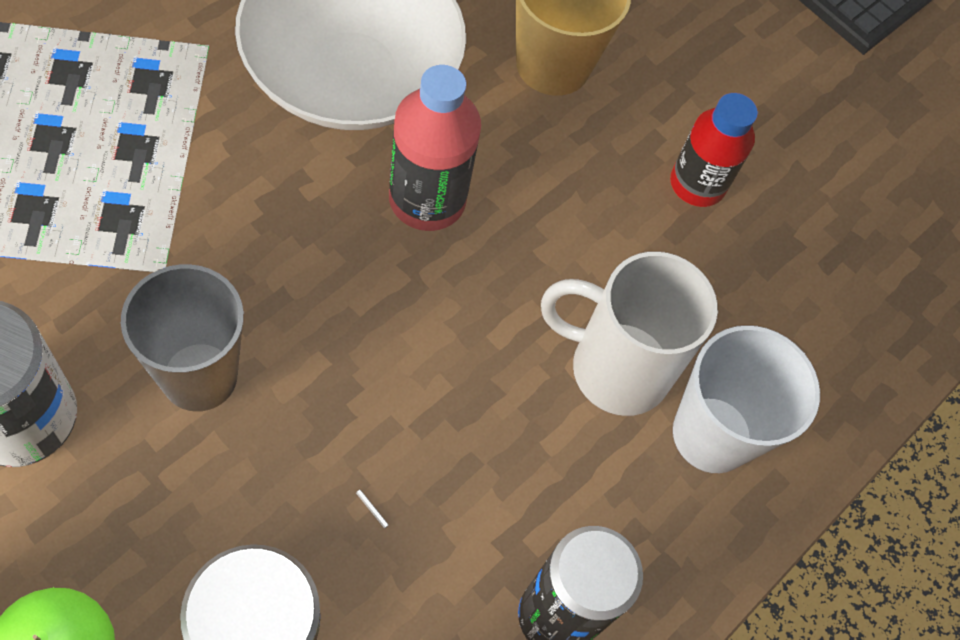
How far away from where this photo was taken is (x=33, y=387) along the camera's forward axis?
67.4cm

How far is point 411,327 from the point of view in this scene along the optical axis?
2.716ft

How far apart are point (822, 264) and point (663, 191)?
13.8 centimetres

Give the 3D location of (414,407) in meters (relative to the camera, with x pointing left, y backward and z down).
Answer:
(0.047, -0.801, 0.062)

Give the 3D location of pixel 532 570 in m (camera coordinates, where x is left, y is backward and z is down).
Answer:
(-0.036, -0.761, 0.170)

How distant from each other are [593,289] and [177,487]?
1.016 ft

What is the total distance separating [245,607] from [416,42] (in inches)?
18.79

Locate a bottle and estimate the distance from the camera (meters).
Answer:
(434, 151), 0.772 meters

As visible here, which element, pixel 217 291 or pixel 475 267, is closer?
pixel 217 291

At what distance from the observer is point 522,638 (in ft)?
2.43

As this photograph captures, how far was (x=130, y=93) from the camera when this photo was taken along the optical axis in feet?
2.91

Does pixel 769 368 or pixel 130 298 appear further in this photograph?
pixel 769 368

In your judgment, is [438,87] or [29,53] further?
[29,53]

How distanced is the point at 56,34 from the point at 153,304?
0.999ft

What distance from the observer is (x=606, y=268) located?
86.8cm

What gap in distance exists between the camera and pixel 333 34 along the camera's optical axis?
3.051 feet

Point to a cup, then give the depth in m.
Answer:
[744, 399], 0.812 m

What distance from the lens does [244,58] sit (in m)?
0.85

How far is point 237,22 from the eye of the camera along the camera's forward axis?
0.86 metres
